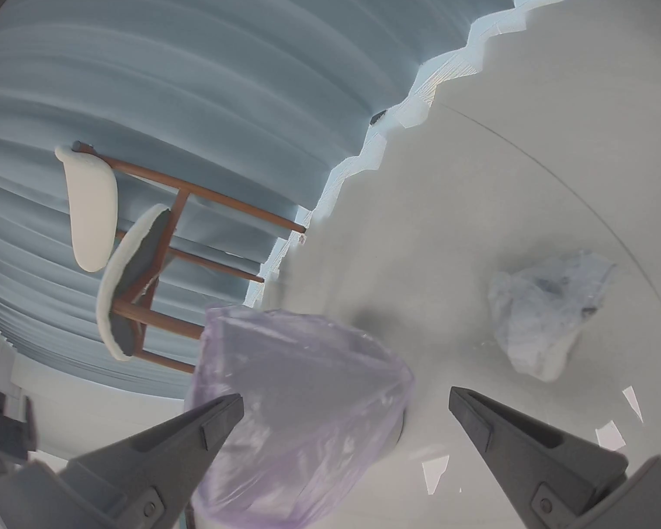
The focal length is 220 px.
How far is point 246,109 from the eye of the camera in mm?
493

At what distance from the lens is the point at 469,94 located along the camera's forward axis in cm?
34.1

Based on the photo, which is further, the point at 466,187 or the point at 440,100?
the point at 440,100

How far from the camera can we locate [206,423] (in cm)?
6.0

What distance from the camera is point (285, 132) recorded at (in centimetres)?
55.9

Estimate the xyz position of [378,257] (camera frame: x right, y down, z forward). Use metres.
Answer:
(0.088, -0.014, 0.408)

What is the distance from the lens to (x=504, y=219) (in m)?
0.232

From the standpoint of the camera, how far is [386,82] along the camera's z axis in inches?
16.96

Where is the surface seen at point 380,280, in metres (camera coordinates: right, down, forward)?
(0.087, 0.028, 0.382)

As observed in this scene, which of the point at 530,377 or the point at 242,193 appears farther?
the point at 242,193

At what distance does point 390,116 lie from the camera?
556 millimetres

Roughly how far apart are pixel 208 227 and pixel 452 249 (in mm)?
791

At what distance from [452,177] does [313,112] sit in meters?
0.348

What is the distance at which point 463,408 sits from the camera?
0.237 ft

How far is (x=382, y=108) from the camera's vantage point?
1.695 feet

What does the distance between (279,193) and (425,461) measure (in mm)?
678

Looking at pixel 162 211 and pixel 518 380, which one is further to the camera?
pixel 162 211

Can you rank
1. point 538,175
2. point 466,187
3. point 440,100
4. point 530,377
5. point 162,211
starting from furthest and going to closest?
point 162,211, point 440,100, point 466,187, point 538,175, point 530,377

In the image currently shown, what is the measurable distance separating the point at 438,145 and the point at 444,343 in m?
0.356

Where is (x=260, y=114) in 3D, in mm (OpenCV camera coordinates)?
(-179, -377, 503)

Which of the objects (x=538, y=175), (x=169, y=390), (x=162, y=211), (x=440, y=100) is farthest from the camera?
(x=169, y=390)

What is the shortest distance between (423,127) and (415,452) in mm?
587

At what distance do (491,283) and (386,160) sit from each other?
413 mm
